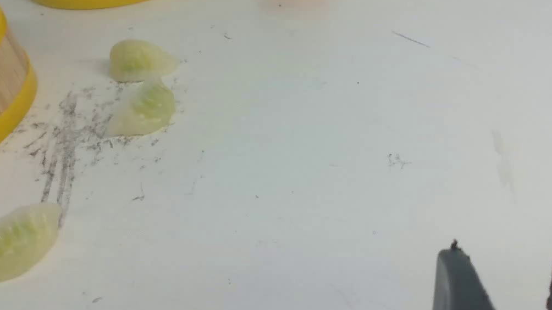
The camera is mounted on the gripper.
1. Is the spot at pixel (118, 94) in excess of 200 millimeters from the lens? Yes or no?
yes
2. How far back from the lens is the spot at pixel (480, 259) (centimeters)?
25.0 centimeters
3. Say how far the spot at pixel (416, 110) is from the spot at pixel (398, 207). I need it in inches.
3.7 inches
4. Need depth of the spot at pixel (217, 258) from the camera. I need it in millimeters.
275 millimeters
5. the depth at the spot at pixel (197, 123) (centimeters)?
37.1 centimeters
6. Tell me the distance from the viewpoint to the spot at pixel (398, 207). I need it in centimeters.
28.4 centimeters
